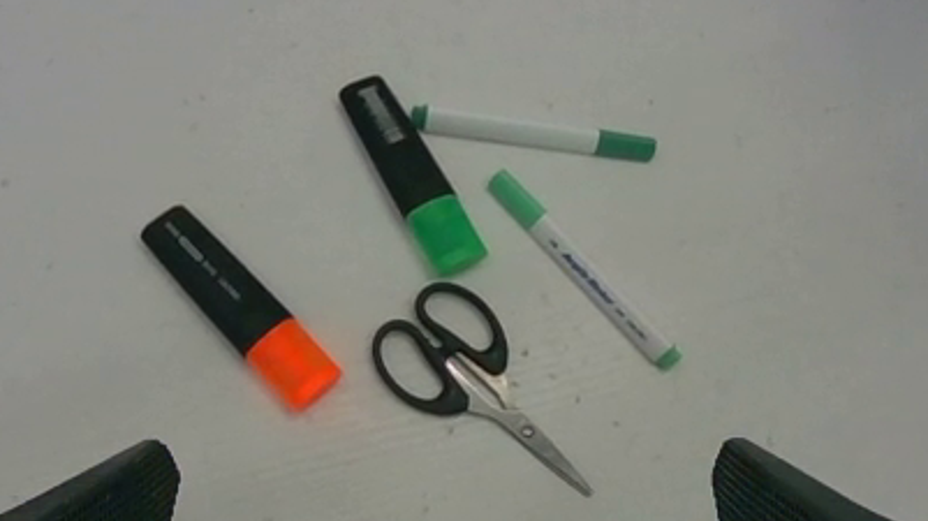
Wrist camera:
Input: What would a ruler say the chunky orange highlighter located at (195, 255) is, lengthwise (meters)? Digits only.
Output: 0.105
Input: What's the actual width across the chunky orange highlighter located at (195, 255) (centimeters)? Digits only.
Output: 2.5
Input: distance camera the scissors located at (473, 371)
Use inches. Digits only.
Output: 15.8
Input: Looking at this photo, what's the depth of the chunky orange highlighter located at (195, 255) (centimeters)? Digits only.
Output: 38.3
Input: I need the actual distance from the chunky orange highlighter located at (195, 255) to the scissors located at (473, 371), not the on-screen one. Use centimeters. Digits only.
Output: 12.9
